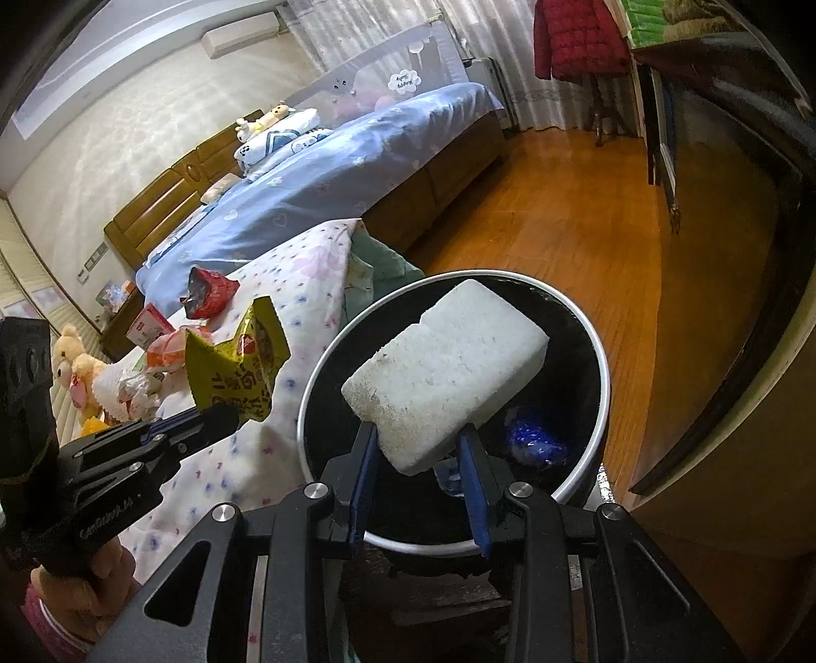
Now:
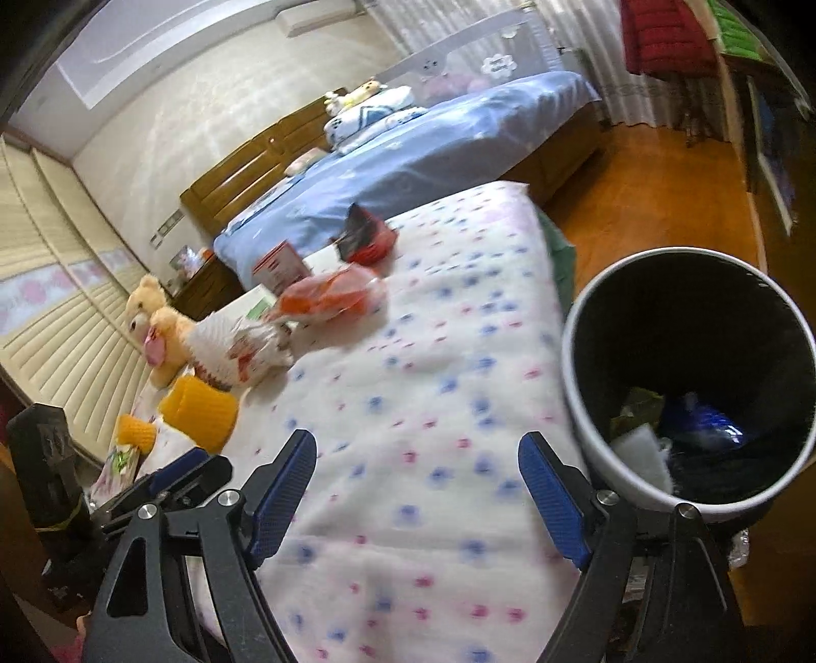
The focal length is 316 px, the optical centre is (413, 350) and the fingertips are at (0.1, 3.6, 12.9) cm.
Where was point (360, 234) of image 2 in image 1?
[203, 292]
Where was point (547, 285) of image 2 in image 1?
[322, 329]
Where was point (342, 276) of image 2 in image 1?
[174, 337]
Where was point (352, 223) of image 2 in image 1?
[195, 283]
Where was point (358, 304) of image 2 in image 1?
[186, 359]
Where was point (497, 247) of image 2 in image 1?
[286, 298]
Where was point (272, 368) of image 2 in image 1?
[147, 409]
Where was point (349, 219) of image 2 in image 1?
[192, 280]
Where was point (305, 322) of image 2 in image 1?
[167, 371]
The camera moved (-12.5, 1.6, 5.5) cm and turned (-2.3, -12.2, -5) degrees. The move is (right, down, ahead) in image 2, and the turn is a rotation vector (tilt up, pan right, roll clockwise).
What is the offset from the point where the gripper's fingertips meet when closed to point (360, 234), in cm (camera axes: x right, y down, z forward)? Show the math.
Match in image 1: (203, 292)
Lens distortion: too large to triangulate
Depth ≈ 29.3 cm
Right of the camera ≈ -5.2 cm
Down from the camera ≈ -11.5 cm
Offset = (right, down, depth) - fingertips = (-5.2, -11.5, 29.3) - (0.1, 3.6, 12.9) = (-5.3, -15.1, 16.4) cm
If I closed now, would that point be between the fingertips? no
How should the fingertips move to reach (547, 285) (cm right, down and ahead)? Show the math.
Match in image 1: (322, 329)
Lens distortion: too large to triangulate
Depth ≈ 21.7 cm
Right of the camera ≈ 10.0 cm
Down from the camera ≈ -4.9 cm
Offset = (right, down, depth) - fingertips = (10.0, -4.9, 21.7) - (0.1, 3.6, 12.9) = (9.9, -8.5, 8.8) cm
If I closed now, would that point be between the fingertips? no
